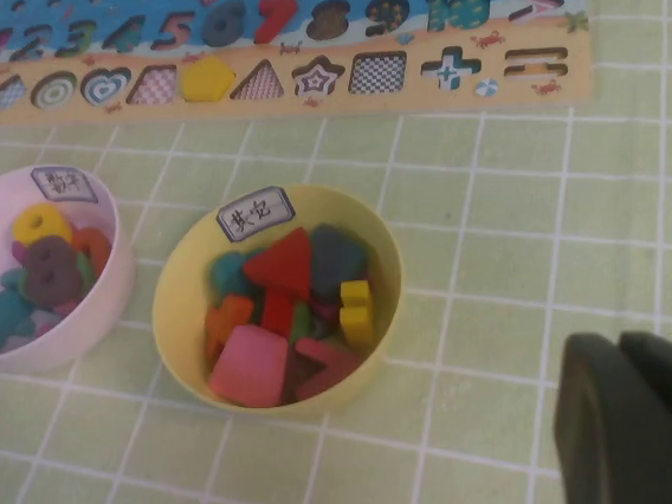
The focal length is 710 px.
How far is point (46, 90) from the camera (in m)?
0.511
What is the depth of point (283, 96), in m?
0.448
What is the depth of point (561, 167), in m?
0.373
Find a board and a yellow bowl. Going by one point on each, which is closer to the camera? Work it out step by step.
Board: pixel (160, 38), depth: about 51.1 cm
Yellow bowl: pixel (183, 296), depth: about 35.7 cm
Depths: 35.7 < 51.1
Answer: yellow bowl
